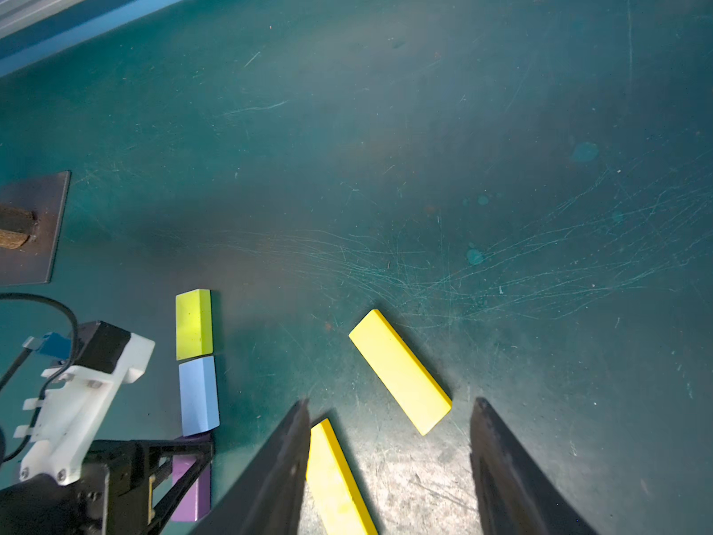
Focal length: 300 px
Looking through the camera, the surface at x=91, y=167 is about 43 centimetres away.
The direct distance between the surface at x=702, y=90 and the surface at x=91, y=167 works out to 66 centimetres.
The surface at x=533, y=483 sits 6 centimetres from the camera.
